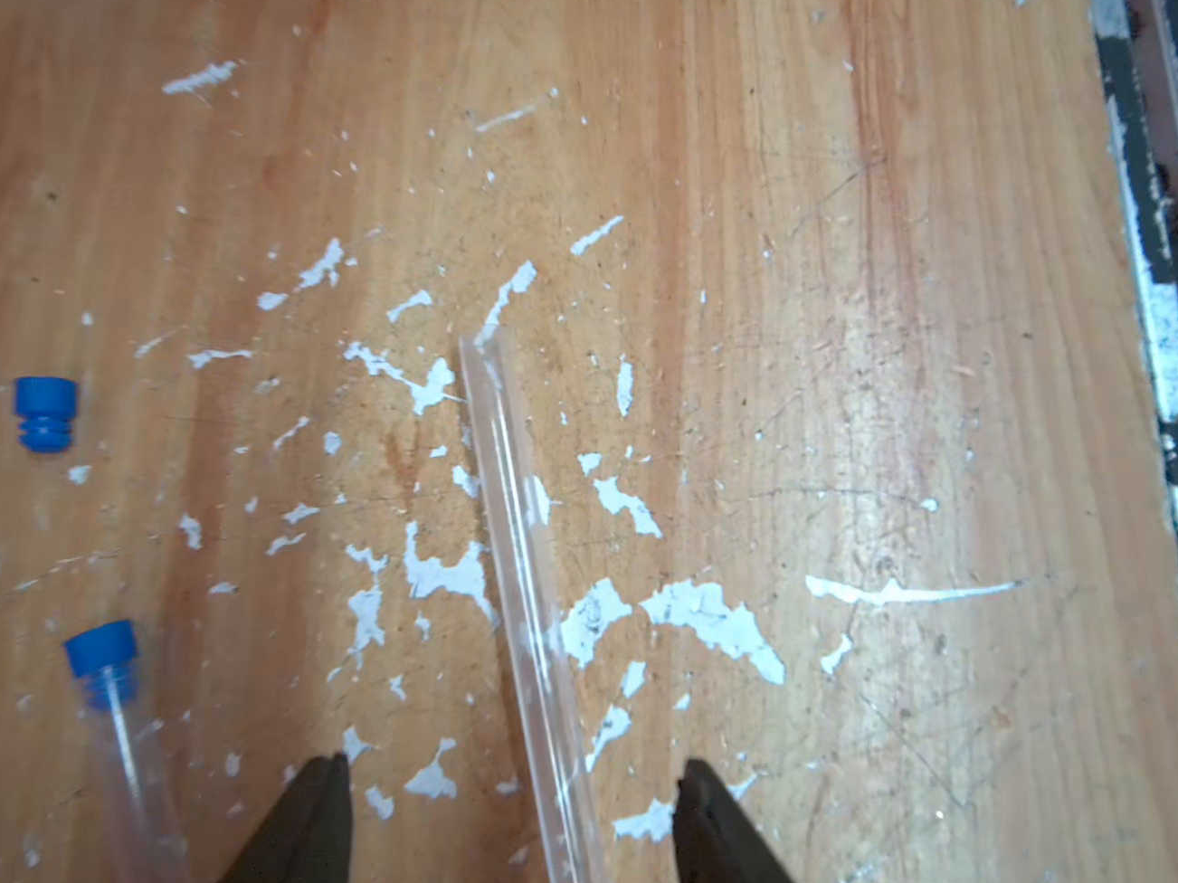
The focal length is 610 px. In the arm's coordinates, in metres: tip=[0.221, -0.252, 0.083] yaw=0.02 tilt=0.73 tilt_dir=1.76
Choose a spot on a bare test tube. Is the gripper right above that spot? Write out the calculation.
Bare test tube: pixel (533, 646)
Where the gripper would land: (558, 718)
Error right in the image: about -0.006 m
Error up in the image: about 0.017 m
Image right, in the arm's axes = (cos(yaw), sin(yaw)) = (cos(0.02), sin(0.02)) = (1.000, 0.020)
Image up, in the arm's axes = (-sin(yaw), cos(yaw)) = (-0.020, 1.000)
Move = error right * image right + error up * image up = -0.006 * (1.000, 0.020) + 0.017 * (-0.020, 1.000) = (-0.006, 0.017) m
New position = tip + move = (0.221, -0.252) + (-0.006, 0.017) = (0.215, -0.235) m
Length of the move = sqrt((-0.006)^2 + 0.017^2) = 0.018 m
Lined up (within 0.02 m)? 0.018 < 0.02, so yes
